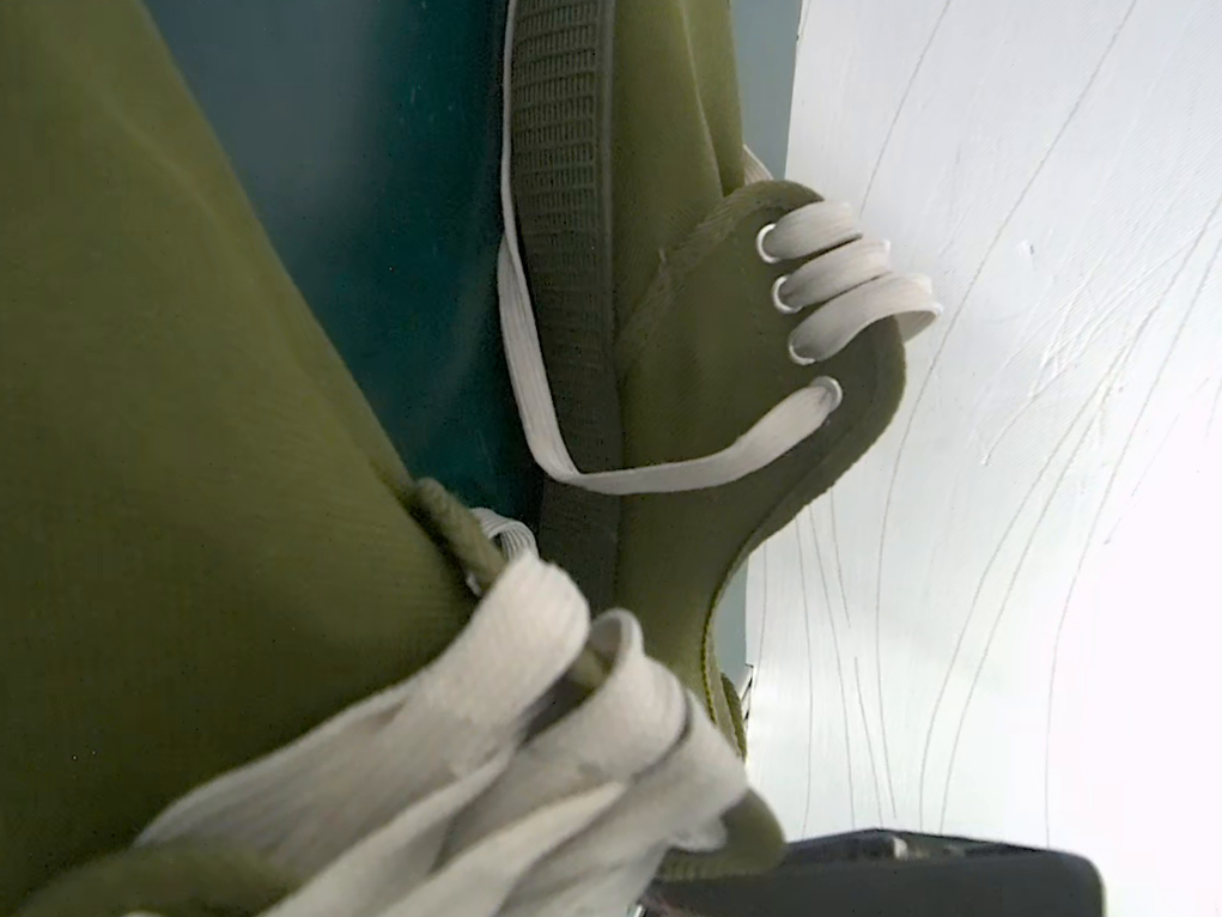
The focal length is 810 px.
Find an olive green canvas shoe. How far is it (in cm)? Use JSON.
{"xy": [709, 311], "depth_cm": 19.1}
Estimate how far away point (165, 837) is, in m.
0.078
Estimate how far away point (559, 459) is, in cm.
21.2
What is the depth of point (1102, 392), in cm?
52.6
